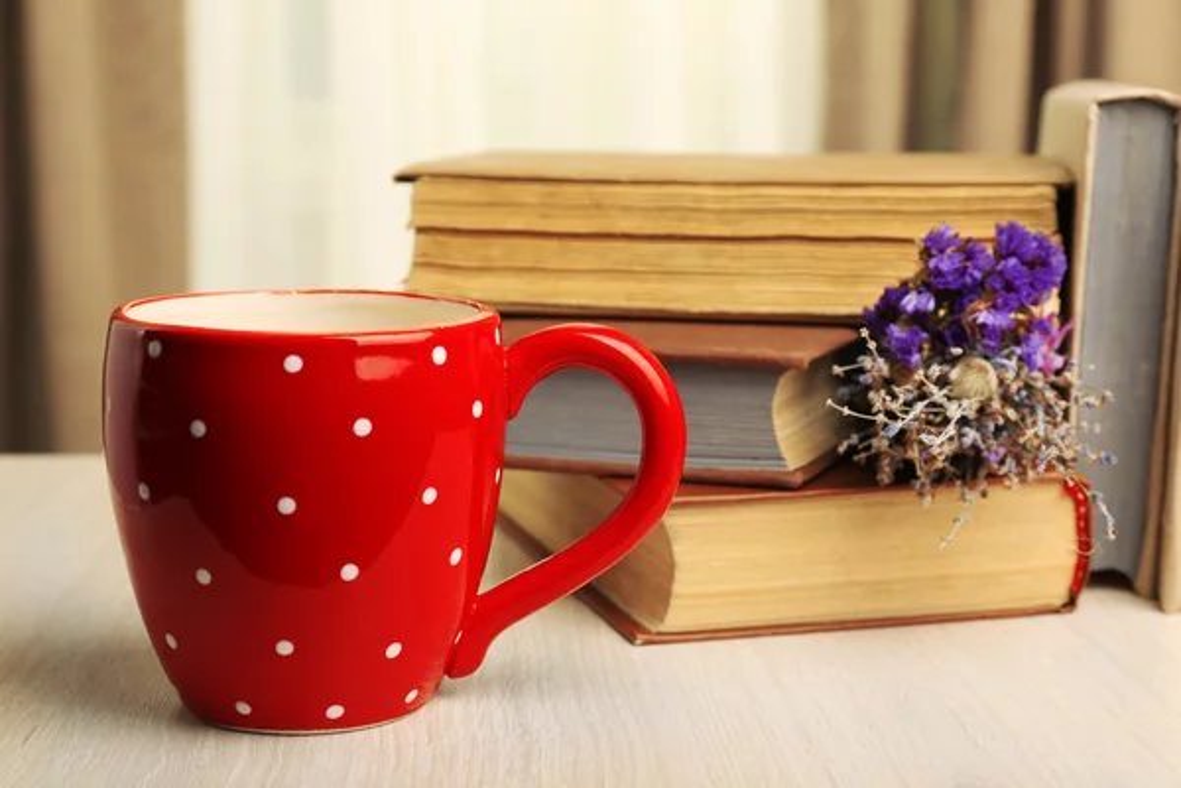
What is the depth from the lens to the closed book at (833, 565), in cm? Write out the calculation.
Opposite edges: (521, 532), (1093, 521)
Physical size across the view: about 16.8 cm
Size in the image = sqrt((1093 - 521)^2 + (532 - 521)^2) = 572 px
Focal length: about 2800 px
Distance from the camera = focal length * physical size / size in the image = 2800 * 16.8 / 572 = 82.2 cm
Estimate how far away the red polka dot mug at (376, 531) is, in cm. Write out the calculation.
Opposite edges: (105, 465), (684, 465)
Physical size across the view: about 14.9 cm
Size in the image = 684 - 105 = 579 px
Distance from the camera = focal length * physical size / size in the image = 2800 * 14.9 / 579 = 72.1 cm
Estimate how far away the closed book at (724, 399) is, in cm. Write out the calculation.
Opposite edges: (521, 408), (849, 432)
Physical size across the view: about 9.8 cm
Size in the image = sqrt((849 - 521)^2 + (432 - 408)^2) = 329 px
Distance from the camera = focal length * physical size / size in the image = 2800 * 9.8 / 329 = 83.4 cm
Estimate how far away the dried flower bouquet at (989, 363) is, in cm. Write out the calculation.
Opposite edges: (943, 226), (943, 543)
Physical size across the view: about 9.3 cm
Size in the image = 543 - 226 = 317 px
Distance from the camera = focal length * physical size / size in the image = 2800 * 9.3 / 317 = 82.1 cm
